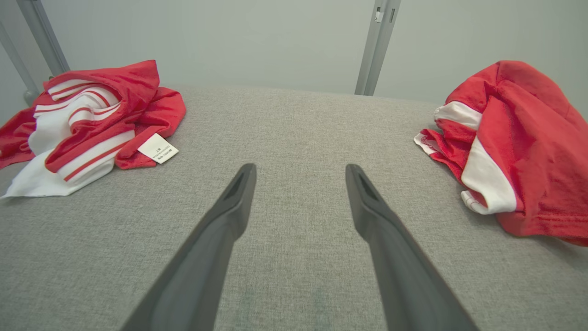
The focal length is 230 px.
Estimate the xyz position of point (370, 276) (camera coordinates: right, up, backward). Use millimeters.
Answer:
(54, -84, -161)

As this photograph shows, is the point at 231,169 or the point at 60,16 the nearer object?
the point at 231,169

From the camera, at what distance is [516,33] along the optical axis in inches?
23.70

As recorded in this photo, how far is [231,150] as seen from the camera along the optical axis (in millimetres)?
252

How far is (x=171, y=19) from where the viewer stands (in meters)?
0.58

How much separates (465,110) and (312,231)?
227 millimetres

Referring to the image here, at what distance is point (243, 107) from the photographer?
0.33 m

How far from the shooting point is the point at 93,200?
191mm

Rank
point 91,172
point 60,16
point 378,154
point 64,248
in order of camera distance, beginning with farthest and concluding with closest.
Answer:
point 60,16 > point 378,154 > point 91,172 > point 64,248

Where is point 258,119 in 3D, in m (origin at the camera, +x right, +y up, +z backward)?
(-0.048, 0.054, -0.306)

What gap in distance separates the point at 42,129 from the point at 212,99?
0.647 ft

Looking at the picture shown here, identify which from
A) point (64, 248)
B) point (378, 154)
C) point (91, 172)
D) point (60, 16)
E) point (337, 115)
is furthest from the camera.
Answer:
point (60, 16)

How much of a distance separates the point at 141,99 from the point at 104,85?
36mm

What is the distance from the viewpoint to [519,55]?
2.099ft

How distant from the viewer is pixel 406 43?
2.073 feet

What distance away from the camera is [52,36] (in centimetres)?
59.2

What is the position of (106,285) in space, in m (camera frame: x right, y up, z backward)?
(-0.125, -0.084, -0.144)

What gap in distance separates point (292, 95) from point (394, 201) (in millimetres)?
252

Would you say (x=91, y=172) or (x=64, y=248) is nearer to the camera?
(x=64, y=248)

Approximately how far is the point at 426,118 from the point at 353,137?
155mm

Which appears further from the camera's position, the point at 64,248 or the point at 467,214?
the point at 467,214

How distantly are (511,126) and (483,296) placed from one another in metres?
0.17

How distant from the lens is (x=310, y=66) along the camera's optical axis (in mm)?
664
